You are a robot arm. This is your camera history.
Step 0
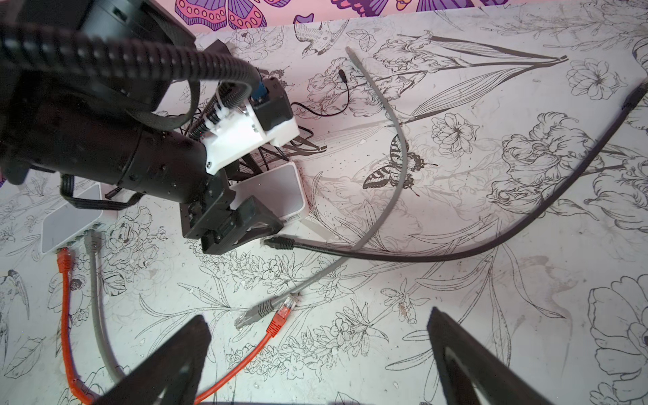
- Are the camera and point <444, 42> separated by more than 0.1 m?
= Yep
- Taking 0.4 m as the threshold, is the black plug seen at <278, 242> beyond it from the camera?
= Nope
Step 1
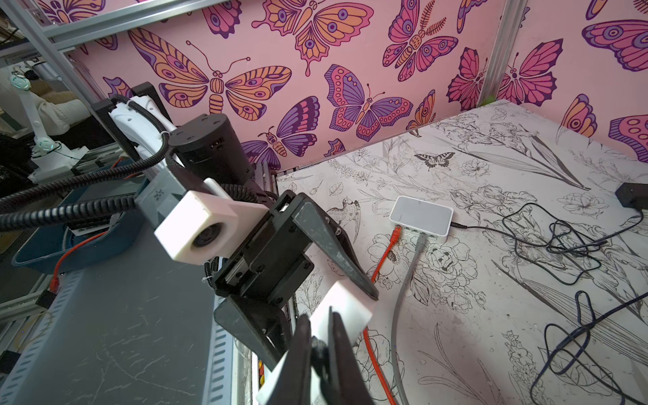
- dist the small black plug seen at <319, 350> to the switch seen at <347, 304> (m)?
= 0.030
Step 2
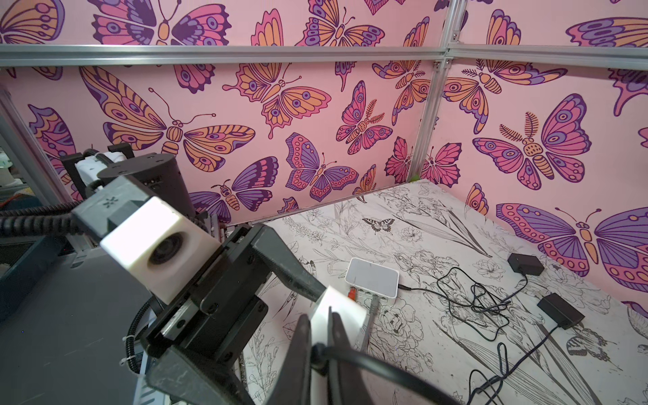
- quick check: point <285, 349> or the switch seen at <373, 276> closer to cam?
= point <285, 349>
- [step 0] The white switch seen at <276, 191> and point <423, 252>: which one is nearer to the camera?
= point <423, 252>
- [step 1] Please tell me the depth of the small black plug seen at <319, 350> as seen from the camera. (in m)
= 0.082
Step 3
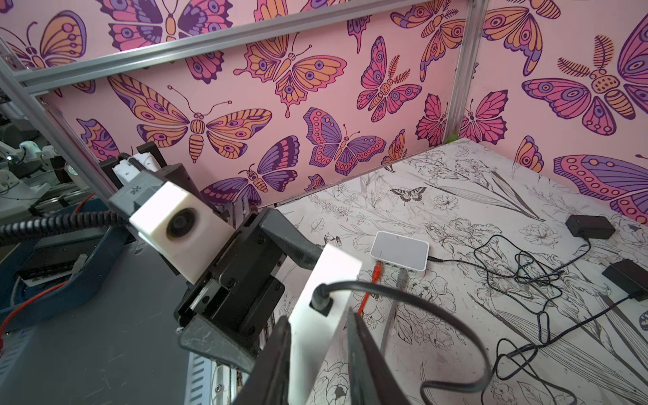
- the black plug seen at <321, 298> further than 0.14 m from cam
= Nope
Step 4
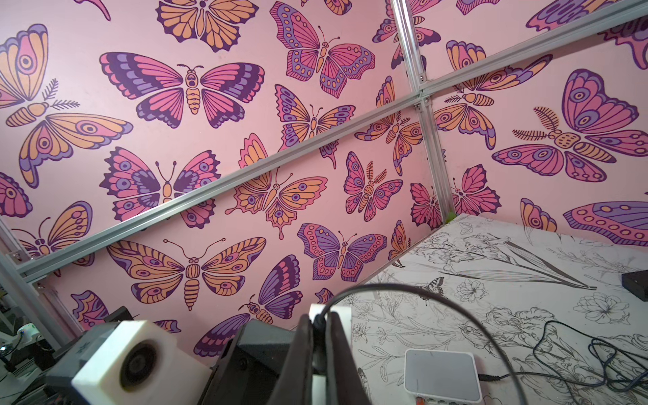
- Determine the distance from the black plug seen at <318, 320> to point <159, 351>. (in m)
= 0.105
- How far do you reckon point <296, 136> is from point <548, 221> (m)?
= 0.645
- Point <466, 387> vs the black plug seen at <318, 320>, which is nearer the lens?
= black plug seen at <318, 320>
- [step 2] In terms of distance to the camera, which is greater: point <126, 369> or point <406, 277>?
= point <406, 277>
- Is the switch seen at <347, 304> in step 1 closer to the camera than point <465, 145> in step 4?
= Yep
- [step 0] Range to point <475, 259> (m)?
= 0.233
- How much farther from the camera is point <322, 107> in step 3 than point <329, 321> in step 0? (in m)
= 0.385
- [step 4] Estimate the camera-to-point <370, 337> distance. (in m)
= 0.476
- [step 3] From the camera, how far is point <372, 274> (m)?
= 0.438
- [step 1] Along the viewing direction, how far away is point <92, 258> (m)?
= 0.524
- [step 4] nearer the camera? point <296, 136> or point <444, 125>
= point <296, 136>
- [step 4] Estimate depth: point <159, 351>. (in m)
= 0.128
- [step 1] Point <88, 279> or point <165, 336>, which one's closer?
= point <165, 336>
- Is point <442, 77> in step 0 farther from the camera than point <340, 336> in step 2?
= Yep
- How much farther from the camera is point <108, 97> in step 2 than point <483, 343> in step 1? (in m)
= 0.148
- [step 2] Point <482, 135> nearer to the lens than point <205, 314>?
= Nope
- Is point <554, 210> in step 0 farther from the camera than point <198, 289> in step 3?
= Yep
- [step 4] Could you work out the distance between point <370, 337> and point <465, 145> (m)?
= 0.552
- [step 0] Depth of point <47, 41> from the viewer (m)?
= 0.069
